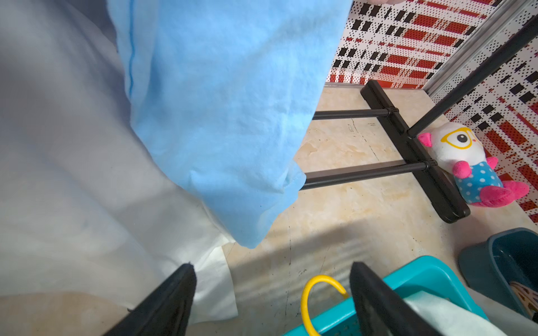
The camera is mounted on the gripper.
What's the sideways correction so the jaws line up with the blue t-shirt located at (217, 116)? Round it.
=> Approximately 4 centimeters left.
Depth of the blue t-shirt located at (217, 116) from the viewer? Round it.
=> I'd estimate 13 centimeters.
